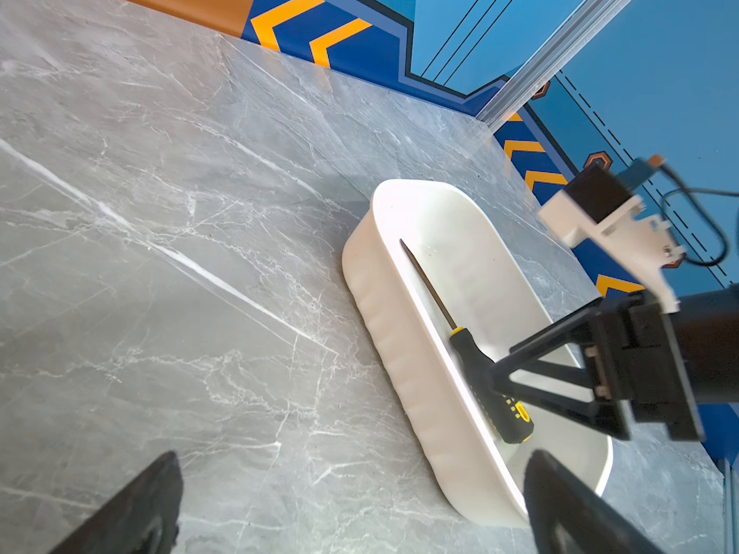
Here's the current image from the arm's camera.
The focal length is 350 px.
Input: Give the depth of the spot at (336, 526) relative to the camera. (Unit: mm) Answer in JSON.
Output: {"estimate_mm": 196}
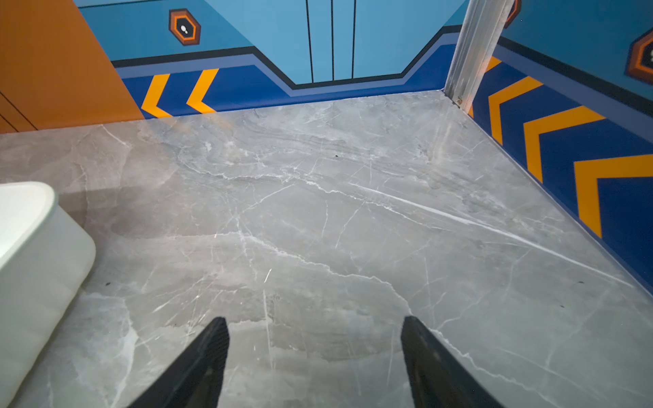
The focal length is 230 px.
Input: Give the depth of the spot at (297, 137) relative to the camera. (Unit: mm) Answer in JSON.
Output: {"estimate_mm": 326}
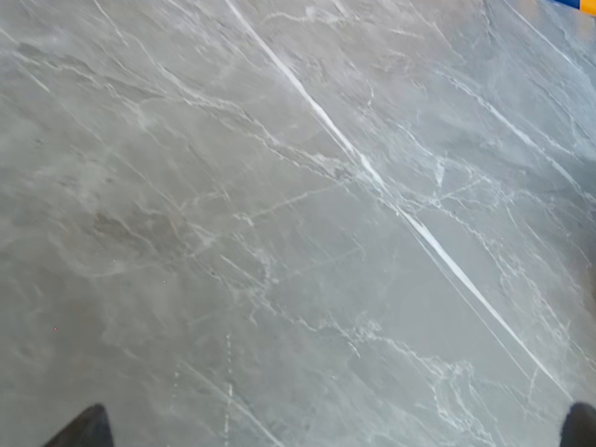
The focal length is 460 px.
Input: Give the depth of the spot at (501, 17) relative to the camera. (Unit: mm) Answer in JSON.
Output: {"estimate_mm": 364}
